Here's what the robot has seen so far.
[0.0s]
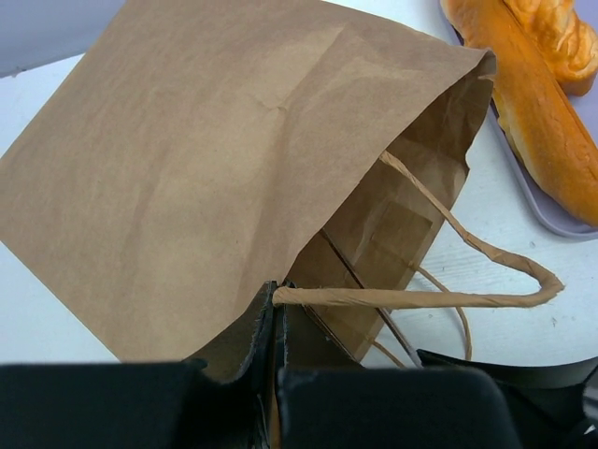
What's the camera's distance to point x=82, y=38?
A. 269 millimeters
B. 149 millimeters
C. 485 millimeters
C
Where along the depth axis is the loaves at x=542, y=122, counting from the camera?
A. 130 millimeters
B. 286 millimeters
B
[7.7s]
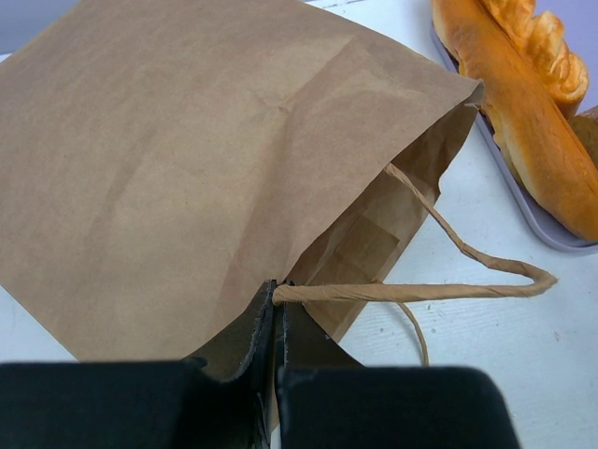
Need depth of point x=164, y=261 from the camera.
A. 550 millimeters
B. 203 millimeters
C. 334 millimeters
B
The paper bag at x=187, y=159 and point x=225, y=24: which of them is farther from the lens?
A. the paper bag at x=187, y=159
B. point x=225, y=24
B
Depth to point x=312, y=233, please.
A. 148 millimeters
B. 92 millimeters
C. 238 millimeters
A
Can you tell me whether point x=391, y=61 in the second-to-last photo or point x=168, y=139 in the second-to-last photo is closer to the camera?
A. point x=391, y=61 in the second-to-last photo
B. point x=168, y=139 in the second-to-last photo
A
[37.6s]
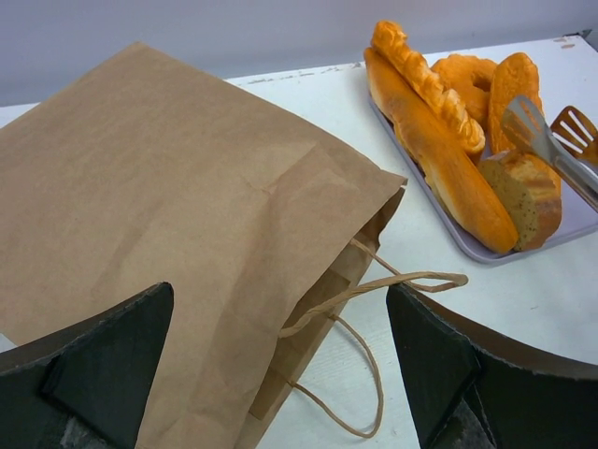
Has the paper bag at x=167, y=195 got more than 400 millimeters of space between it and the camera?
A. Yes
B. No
B
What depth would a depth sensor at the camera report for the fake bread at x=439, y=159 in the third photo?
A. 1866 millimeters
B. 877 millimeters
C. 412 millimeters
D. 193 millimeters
C
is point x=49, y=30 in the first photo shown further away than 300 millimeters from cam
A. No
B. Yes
B
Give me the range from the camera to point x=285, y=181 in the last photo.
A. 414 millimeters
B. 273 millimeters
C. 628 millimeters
B
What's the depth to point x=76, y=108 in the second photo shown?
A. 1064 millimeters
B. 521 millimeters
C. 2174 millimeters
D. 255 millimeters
D
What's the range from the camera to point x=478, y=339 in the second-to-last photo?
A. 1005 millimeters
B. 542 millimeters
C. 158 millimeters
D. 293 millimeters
D
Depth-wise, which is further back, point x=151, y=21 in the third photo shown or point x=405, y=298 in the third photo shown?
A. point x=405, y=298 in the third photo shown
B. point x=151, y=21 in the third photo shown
B
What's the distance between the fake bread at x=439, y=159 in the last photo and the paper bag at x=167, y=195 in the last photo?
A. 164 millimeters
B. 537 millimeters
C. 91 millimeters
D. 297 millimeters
D
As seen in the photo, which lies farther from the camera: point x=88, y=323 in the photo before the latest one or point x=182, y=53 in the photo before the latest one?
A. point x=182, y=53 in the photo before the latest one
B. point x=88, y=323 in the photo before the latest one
A
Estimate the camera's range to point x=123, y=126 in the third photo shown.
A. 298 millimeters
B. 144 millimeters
A
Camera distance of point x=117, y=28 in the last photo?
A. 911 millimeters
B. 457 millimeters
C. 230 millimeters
B
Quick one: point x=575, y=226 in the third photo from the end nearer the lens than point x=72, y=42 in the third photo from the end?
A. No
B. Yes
B
